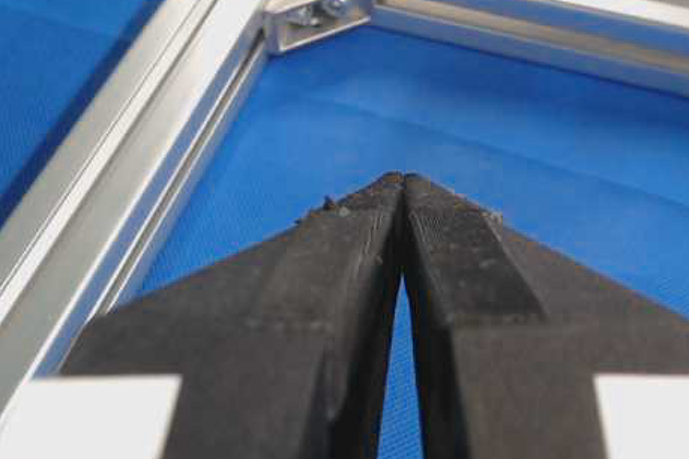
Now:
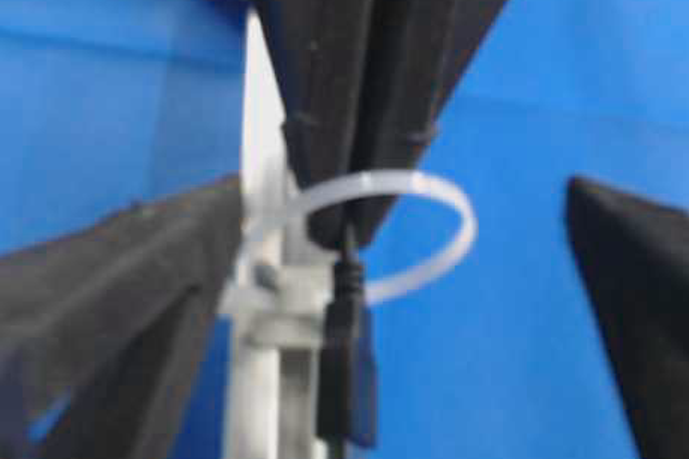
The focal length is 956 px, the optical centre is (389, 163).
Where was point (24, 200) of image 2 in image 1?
out of view
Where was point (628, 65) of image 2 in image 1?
out of view
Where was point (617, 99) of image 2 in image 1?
out of view
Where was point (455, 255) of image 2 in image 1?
out of view
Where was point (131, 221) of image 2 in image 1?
on the gripper
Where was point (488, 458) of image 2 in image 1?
out of view
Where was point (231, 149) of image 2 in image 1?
out of view
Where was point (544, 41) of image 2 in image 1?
out of view
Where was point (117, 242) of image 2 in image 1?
on the gripper
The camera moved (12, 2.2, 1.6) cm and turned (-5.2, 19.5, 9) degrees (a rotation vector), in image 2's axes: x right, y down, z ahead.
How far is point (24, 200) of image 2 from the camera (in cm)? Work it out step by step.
In image 1: out of view, so can't triangulate
Depth by eye ≈ 25.0 cm
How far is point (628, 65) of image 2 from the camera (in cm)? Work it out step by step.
In image 1: out of view, so can't triangulate
Depth by eye ≈ 33.1 cm
